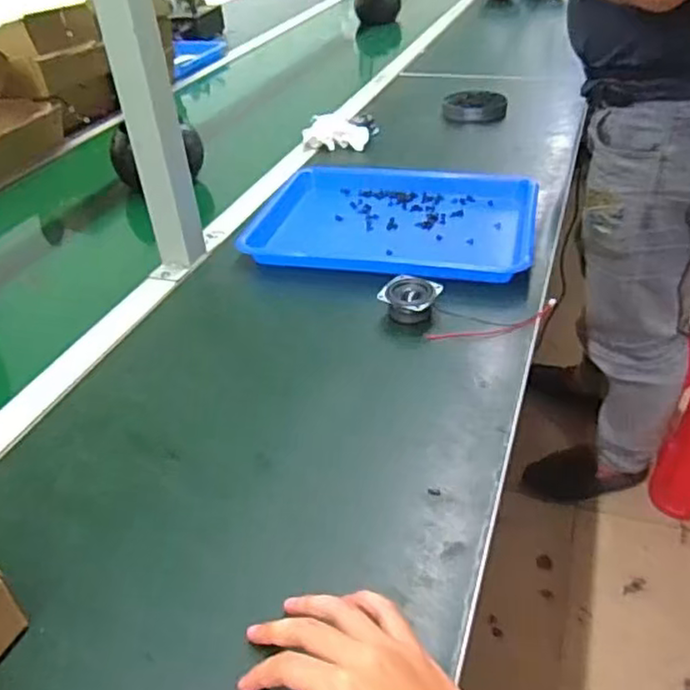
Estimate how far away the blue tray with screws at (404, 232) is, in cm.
85.7
